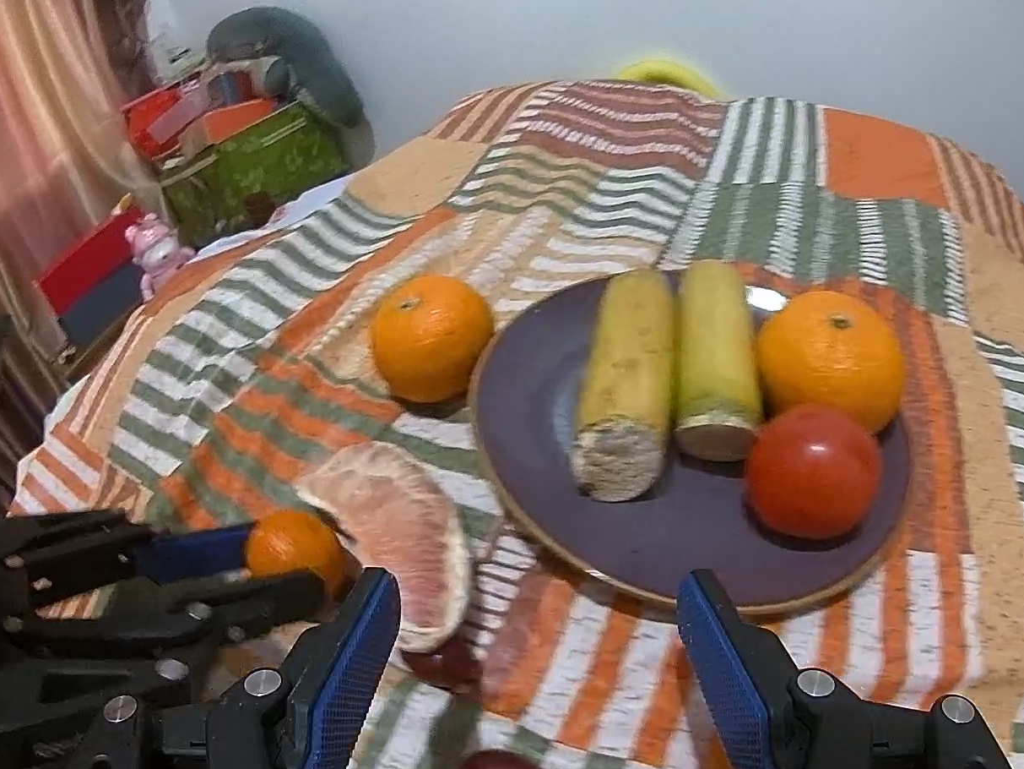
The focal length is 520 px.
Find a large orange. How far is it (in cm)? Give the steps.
Pixel: (430, 328)
Edge pixels: (397, 397), (456, 278)
Span in pixels = √((456 − 397)² + (397 − 278)²) = 133 px
Physical span ≈ 6.1 cm
Distance from the camera = focal length × physical span / span in pixels = 520 × 6.1 / 133 = 23.8 cm
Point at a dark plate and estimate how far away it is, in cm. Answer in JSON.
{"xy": [642, 546], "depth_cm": 17.3}
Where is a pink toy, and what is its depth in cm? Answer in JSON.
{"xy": [159, 252], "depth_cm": 70.3}
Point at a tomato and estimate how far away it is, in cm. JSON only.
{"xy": [815, 466], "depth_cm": 15.0}
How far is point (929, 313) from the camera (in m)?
0.248
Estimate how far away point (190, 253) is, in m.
0.779
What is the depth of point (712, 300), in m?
0.218
